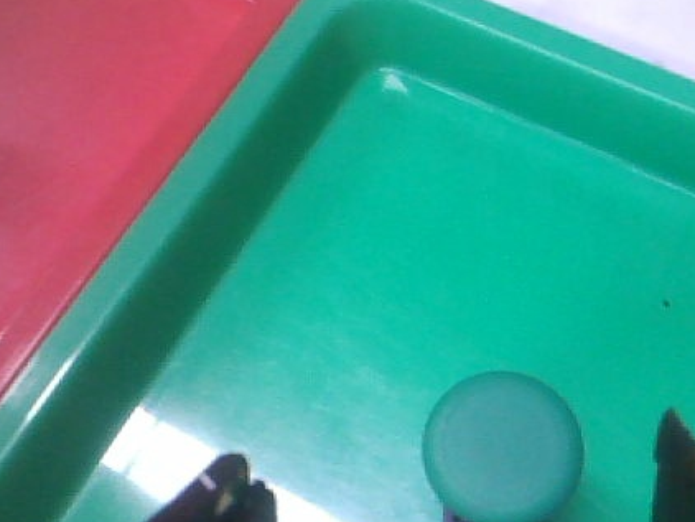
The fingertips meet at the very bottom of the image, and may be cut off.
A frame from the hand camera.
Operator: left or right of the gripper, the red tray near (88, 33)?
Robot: left
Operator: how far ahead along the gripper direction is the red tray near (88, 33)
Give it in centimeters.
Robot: 24.8 centimeters
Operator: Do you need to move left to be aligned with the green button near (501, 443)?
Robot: no
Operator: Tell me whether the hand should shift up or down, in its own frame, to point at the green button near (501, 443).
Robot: down
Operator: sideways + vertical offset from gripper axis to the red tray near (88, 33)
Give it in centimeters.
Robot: left: 14.9 centimeters / up: 5.0 centimeters
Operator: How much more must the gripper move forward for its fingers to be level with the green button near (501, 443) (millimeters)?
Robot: 66 millimeters
